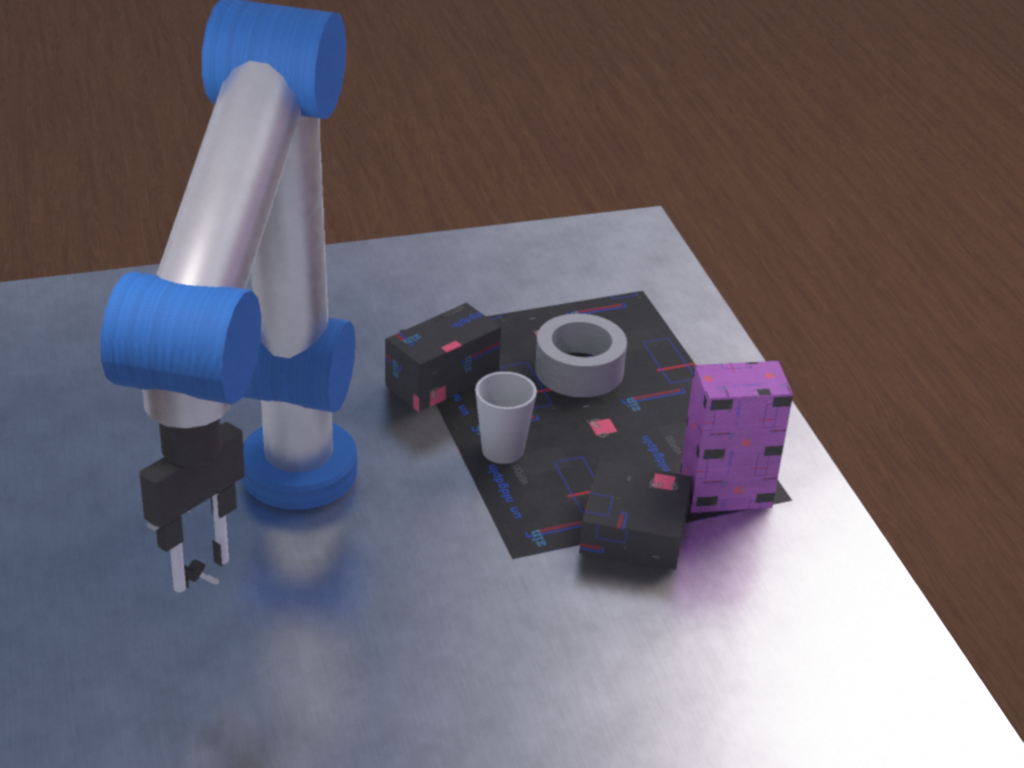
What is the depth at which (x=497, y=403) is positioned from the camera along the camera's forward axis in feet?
6.35

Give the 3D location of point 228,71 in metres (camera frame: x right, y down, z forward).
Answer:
(-0.264, -0.291, 1.528)

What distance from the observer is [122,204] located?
3.69 meters

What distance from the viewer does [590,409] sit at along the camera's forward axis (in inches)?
79.27

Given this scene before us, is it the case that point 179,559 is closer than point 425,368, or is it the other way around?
point 179,559

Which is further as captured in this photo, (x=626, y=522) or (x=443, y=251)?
(x=443, y=251)

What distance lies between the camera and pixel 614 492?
1820 mm

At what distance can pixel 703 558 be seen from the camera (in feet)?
5.94

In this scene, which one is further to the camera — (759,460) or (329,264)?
(329,264)

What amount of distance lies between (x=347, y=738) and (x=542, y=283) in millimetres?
827

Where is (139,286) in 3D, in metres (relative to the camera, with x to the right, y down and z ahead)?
(-0.322, -0.084, 1.418)

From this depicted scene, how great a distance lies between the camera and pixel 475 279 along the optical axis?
2232 millimetres

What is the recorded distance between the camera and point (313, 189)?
1.64m

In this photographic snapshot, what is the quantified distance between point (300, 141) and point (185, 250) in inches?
8.21

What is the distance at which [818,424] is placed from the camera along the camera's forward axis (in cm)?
315.6

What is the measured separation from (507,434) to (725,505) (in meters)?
0.26

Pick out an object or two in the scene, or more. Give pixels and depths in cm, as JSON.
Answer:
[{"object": "key", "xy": [197, 572], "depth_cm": 159.0}, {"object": "box", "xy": [735, 435], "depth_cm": 180.6}]

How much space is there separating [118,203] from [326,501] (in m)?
2.03
